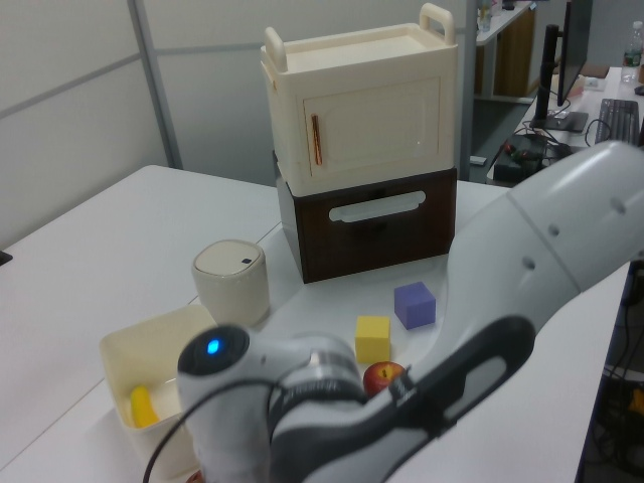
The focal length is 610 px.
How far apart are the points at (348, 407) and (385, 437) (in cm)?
5.2
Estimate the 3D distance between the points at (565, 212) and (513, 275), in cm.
6.4
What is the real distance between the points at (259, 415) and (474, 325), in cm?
22.2
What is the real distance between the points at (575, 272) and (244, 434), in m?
0.33
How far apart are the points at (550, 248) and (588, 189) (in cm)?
5.5
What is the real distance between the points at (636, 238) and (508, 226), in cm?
10.1
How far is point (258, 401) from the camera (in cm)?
57.1
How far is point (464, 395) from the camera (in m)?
0.50
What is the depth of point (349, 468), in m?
0.50
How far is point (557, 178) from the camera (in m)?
0.51
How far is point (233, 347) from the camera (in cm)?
55.6
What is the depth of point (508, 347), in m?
0.49
